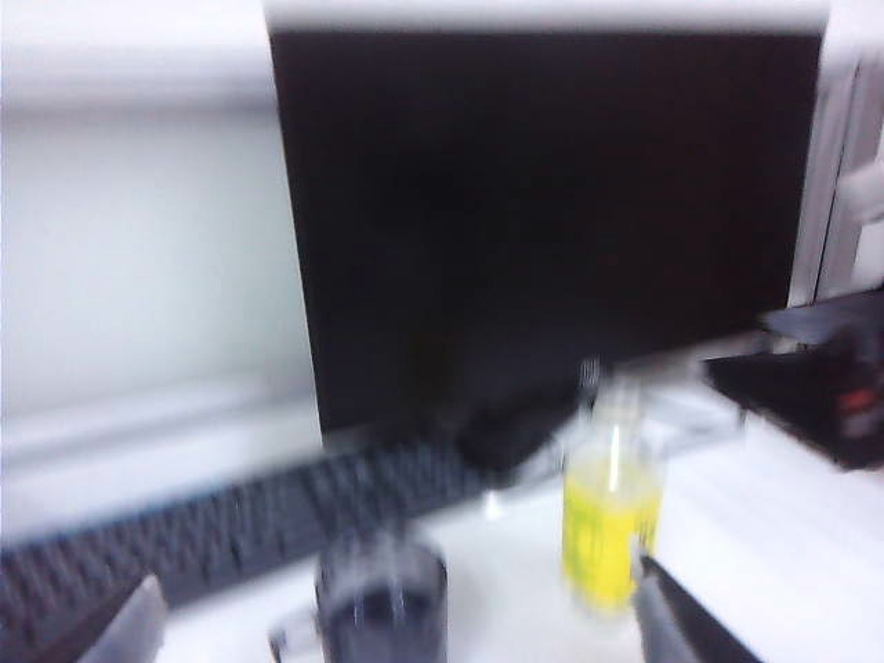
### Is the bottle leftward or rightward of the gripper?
Right, no doubt.

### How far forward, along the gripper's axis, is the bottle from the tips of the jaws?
25.8 centimeters ahead.

